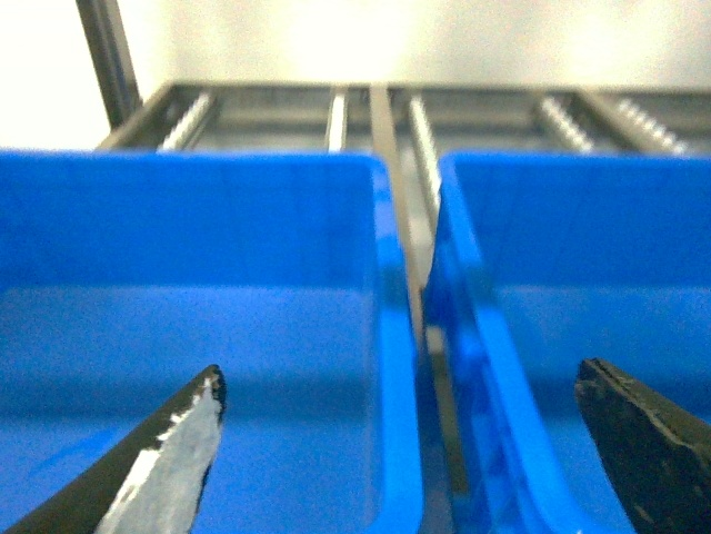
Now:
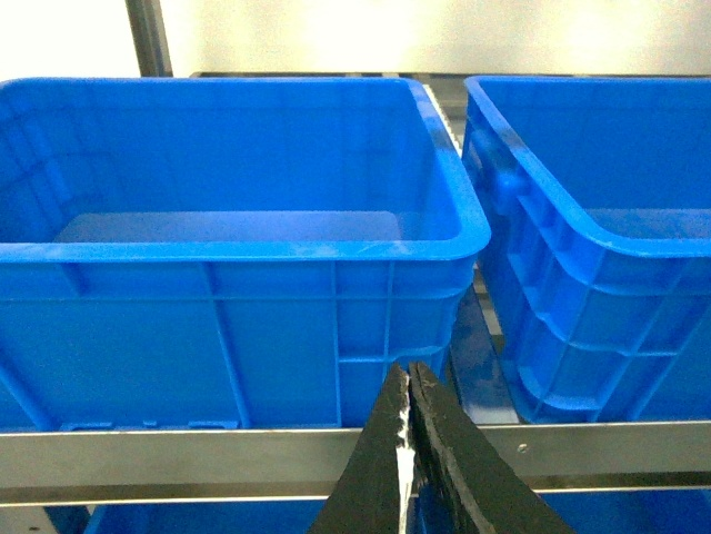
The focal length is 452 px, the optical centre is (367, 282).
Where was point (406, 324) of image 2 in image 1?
out of view
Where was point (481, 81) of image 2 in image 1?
[457, 163]
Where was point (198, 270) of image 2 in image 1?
out of view
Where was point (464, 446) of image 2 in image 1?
on the gripper
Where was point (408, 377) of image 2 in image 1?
on the gripper
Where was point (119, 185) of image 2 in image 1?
[48, 259]
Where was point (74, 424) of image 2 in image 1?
out of view
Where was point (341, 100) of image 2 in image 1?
[294, 180]
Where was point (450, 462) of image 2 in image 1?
on the gripper
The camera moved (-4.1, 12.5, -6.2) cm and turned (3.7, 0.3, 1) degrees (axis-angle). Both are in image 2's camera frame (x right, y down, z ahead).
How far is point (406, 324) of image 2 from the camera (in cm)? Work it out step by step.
Match in image 1: out of view, so can't triangulate
Depth ≈ 24.8 cm
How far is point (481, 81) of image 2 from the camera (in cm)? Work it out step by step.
Match in image 1: (457, 163)
Lens distortion: small
Without the rotation = (457, 163) rotated by (-3.7, -0.3, -1) degrees = (451, 192)
Parallax in y = 192 − 81 = 111 px
Pixels from centre = 192 − 282 = -90 px
Depth = (focal length × move down − pixels from centre × move ahead) / parallax = (452 × 12.5 − (-90) × (-6.2)) / 111 = (5650 − 558) / 111 = 5092 / 111 = 45.9 cm
